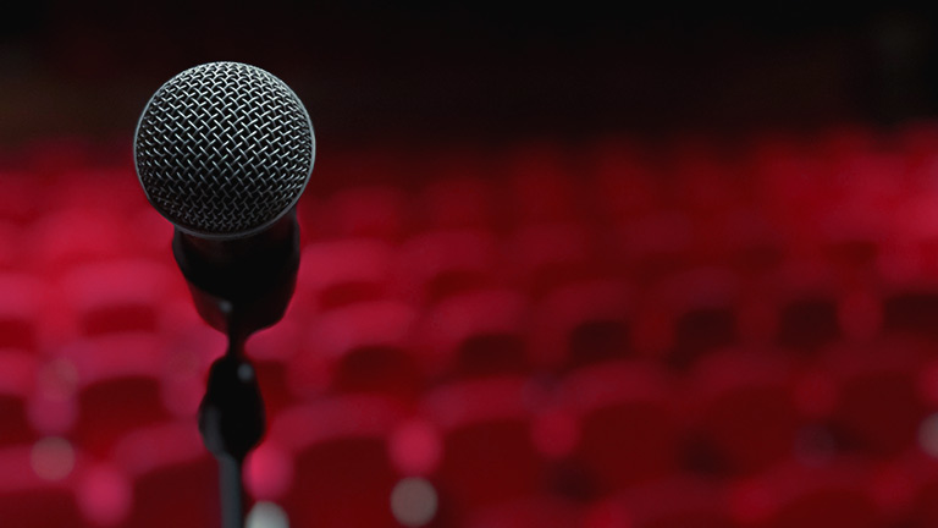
Does the microphone body at 241,276 have a width larger than 5 cm?

no

Do you know how wide the microphone at 229,187 is? Measure in centimetres.

5

what is distance of the microphone body at 241,276 to the camera
Measure in centimetres.

33

